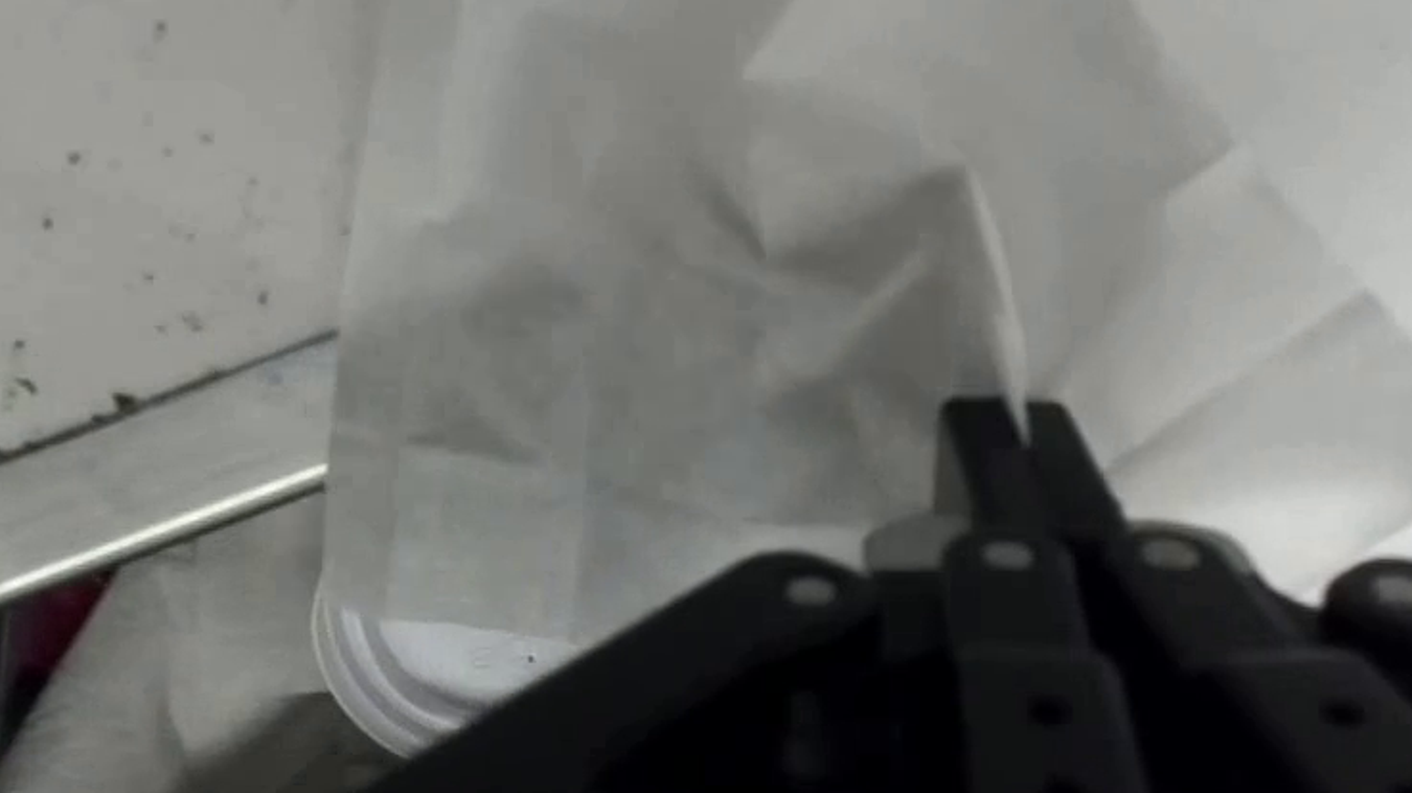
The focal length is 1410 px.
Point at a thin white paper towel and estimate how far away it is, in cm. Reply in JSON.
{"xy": [799, 171], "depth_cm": 17.3}
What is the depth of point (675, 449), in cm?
18.1
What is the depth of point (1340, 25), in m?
0.187
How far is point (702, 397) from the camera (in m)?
0.180
